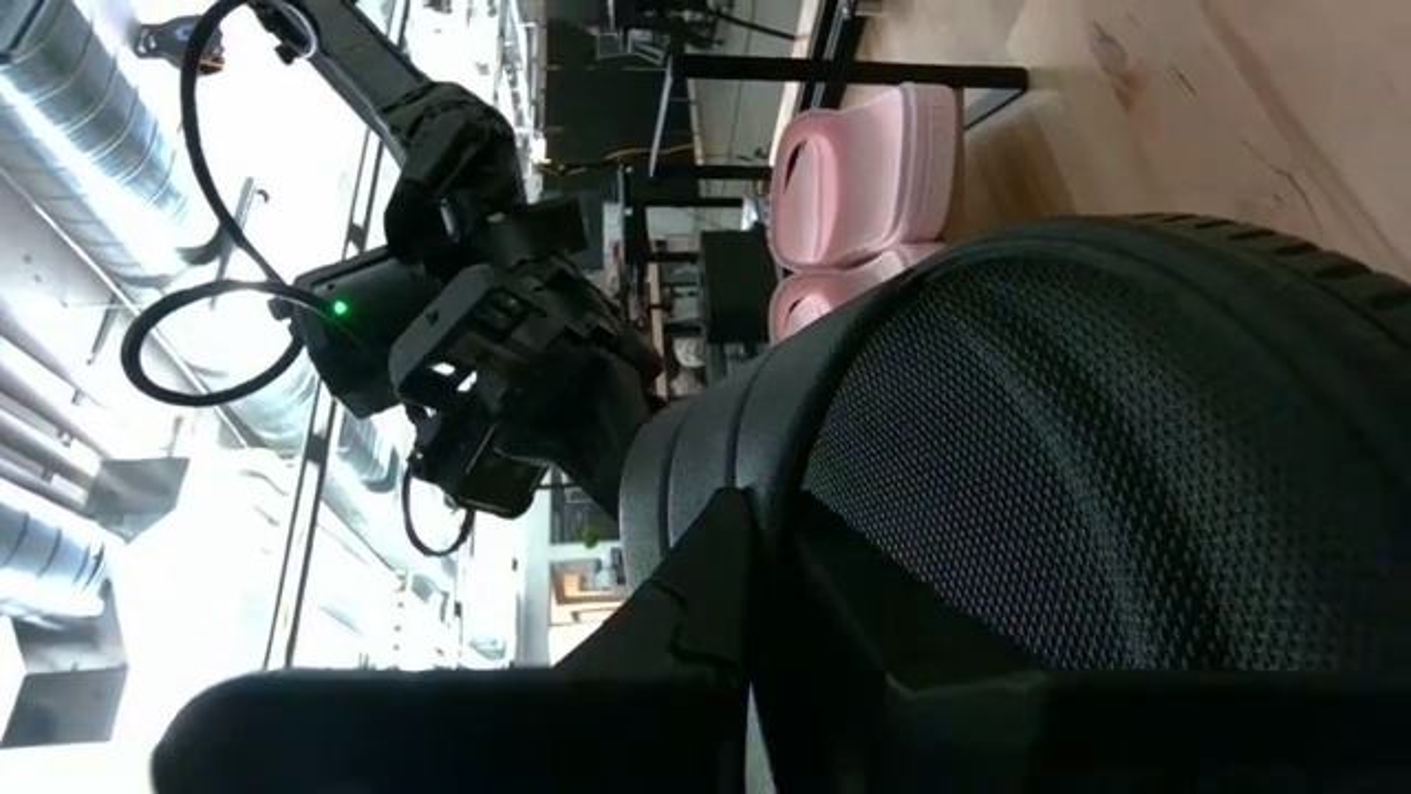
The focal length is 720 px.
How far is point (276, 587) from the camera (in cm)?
266.4
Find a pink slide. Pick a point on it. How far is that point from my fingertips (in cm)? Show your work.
Where the fingertips would meet: pixel (776, 527), depth ≈ 11.0 cm
Pink slide: pixel (869, 155), depth ≈ 40.8 cm
Forward = object depth - fingertip depth = 40.8 - 11.0 = 29.8 cm
Right of the fingertips ≈ 8.1 cm
Down from the fingertips ≈ -16.1 cm
Total distance = √(forward² + right² + down²) = √(29.8² + 8.1² + (-16.1)²) = 34.8 cm
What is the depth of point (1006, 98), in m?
0.386
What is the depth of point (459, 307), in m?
0.275
